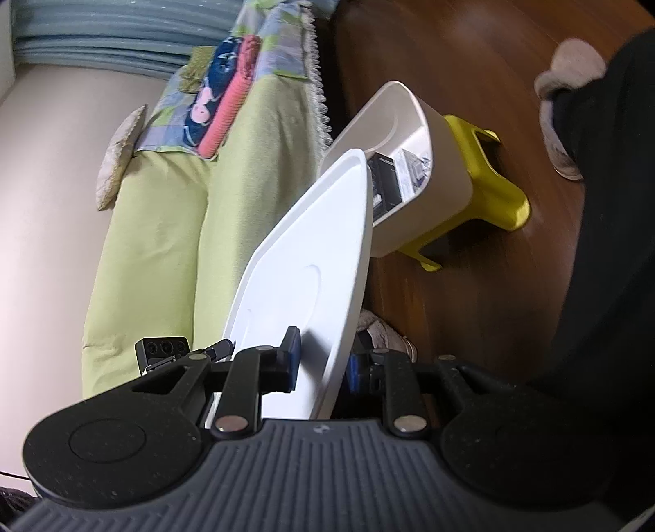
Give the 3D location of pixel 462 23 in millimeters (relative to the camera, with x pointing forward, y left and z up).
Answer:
(616, -414, 686)

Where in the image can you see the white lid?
[311,262]

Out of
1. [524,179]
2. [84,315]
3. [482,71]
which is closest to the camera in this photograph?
[524,179]

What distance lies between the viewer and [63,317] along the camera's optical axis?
1.093 metres

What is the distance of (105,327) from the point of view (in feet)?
3.074

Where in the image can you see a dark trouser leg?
(606, 246)

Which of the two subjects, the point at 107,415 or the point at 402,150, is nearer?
the point at 107,415

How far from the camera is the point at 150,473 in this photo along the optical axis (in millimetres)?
40

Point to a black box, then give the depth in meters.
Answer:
(385, 184), 0.481 meters

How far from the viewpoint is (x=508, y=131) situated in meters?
0.507

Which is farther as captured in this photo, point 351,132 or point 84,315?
point 84,315

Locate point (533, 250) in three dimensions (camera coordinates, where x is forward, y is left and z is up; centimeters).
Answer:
(44.4, -37.5, 1.7)

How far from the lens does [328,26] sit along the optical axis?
1.526 meters

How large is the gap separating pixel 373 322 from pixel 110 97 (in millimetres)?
2188

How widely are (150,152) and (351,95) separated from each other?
0.961 meters

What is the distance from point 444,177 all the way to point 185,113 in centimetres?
146.5

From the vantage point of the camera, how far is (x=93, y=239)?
129.3cm

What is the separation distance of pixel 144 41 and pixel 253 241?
75.42 inches

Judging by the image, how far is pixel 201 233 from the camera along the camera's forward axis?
3.939 ft

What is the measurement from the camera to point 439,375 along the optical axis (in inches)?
3.03
